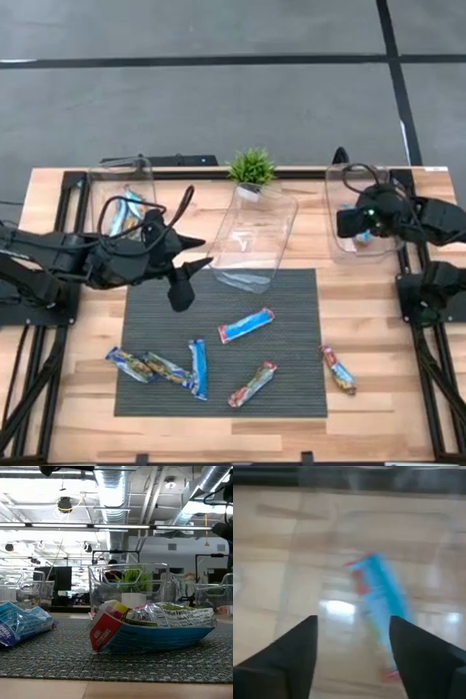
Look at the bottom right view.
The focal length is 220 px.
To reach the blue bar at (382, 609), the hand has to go right.
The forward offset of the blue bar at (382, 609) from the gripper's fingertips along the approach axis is 8.7 cm.
